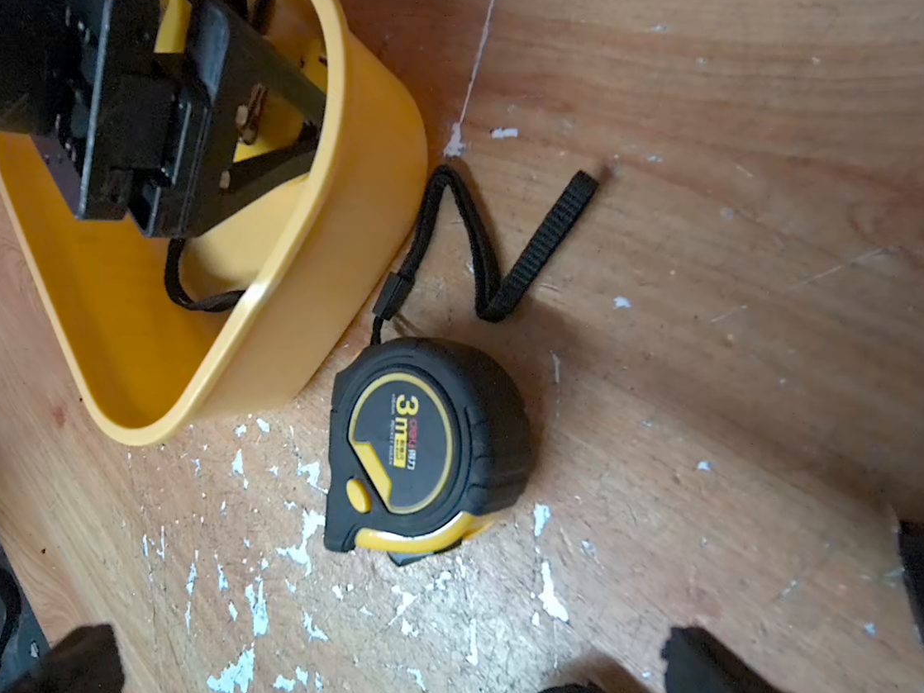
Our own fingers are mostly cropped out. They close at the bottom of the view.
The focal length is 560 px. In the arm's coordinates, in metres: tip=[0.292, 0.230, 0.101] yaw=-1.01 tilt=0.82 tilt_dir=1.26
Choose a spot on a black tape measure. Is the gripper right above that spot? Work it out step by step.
Black tape measure: pixel (429, 445)
Going straight down, the gripper lands at: (572, 560)
Offset right in the picture ≈ -0.028 m
Offset up in the picture ≈ 0.032 m
Picture right, in the arm's axes = (cos(yaw), sin(yaw)) = (cos(-1.01), sin(-1.01)) = (0.532, -0.847)
Picture up, in the arm's axes = (-sin(yaw), cos(yaw)) = (0.847, 0.532)
Move = offset right × picture right + offset up × picture up = -0.028 × (0.532, -0.847) + 0.032 × (0.847, 0.532) = (0.012, 0.041) m
Target = tip + move = (0.292, 0.230) + (0.012, 0.041) = (0.304, 0.271) m
Length of the move = √(0.012² + 0.041²) = 0.043 m
Lined up (within 0.02 m)? 0.043 ≥ 0.02, so no
